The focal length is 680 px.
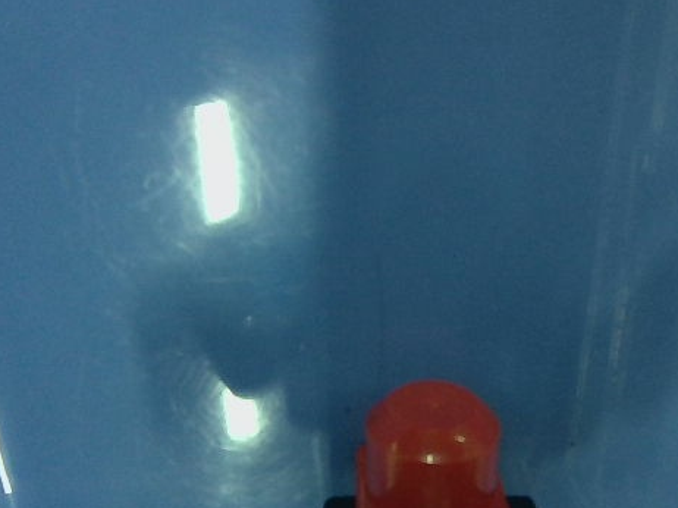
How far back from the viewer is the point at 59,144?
130mm

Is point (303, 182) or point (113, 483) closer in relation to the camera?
point (303, 182)

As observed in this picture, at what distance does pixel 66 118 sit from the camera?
128 millimetres

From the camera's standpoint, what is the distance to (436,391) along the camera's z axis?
5.42 inches

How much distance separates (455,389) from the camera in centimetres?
13.8

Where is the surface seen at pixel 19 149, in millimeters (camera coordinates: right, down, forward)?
(-59, -19, 130)

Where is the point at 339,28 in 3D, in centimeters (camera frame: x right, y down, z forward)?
(0.0, -4.0, 12.5)

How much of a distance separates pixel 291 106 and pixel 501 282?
56mm

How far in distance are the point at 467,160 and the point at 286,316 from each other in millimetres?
49

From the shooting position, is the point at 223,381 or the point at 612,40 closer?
the point at 612,40

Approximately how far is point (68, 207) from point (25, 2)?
3.6 centimetres

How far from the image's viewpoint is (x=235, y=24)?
0.124m

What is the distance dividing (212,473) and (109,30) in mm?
95

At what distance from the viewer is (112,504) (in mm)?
157

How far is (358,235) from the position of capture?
0.137 meters

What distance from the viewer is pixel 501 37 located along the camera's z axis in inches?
4.95

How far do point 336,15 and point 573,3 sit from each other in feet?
0.140

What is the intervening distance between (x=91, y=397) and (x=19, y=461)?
0.024m

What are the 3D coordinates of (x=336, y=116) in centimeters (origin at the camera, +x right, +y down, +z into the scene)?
(0.0, -2.6, 13.0)

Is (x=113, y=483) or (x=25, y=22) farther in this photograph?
(x=113, y=483)

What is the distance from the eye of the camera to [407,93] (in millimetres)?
129
